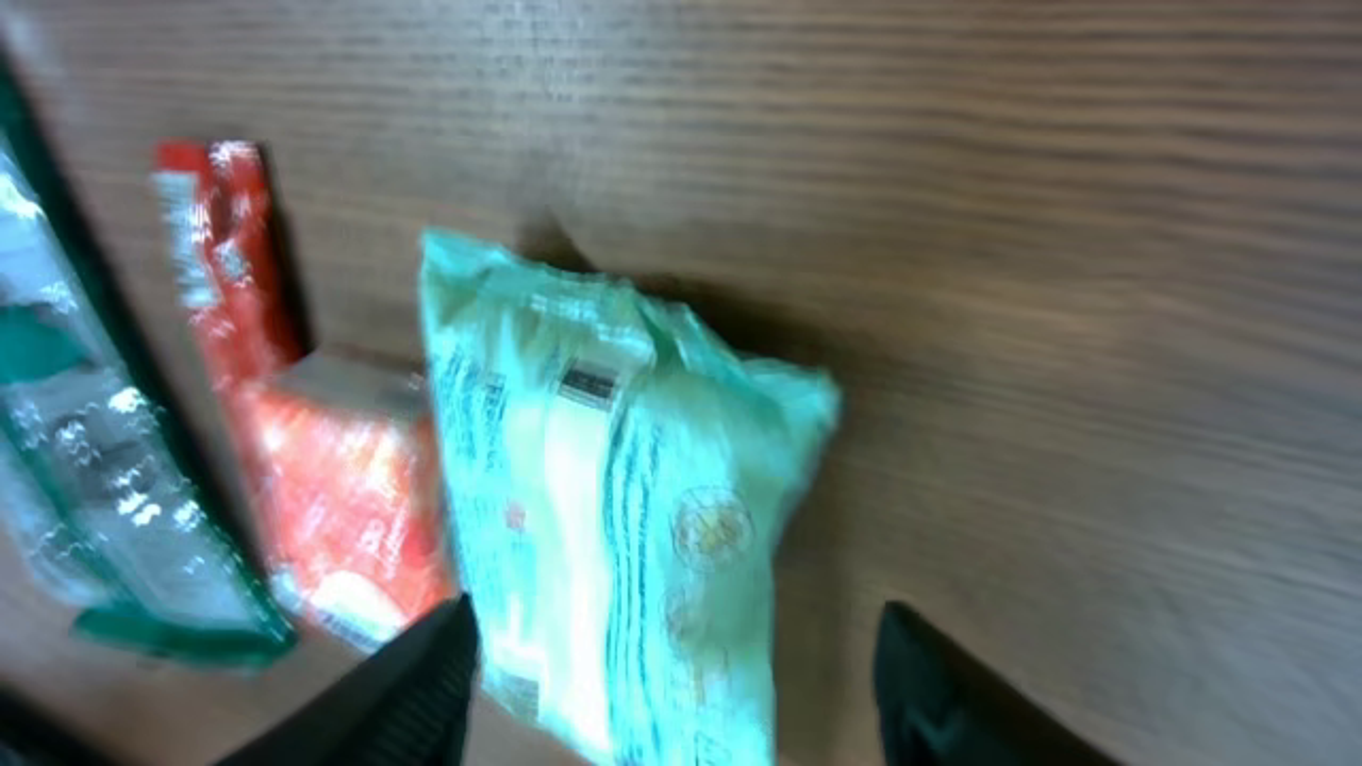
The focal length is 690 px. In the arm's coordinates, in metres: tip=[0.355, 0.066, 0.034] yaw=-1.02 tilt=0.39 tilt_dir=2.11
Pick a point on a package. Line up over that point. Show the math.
Package: pixel (630, 443)
Where the gripper would land: (709, 570)
Gap right in the picture ≈ -0.013 m
Gap up in the picture ≈ 0.019 m
Picture right, in the arm's axes = (cos(yaw), sin(yaw)) = (cos(-1.02), sin(-1.02)) = (0.523, -0.852)
Picture up, in the arm's axes = (-sin(yaw), cos(yaw)) = (0.852, 0.523)
Move = gap right × picture right + gap up × picture up = -0.013 × (0.523, -0.852) + 0.019 × (0.852, 0.523) = (0.009, 0.021) m
Goal = tip + move = (0.355, 0.066) + (0.009, 0.021) = (0.364, 0.087) m
Distance to move = √(0.009² + 0.021²) = 0.023 m
Already lined up (within 0.02 m)? 0.023 ≥ 0.02, so no
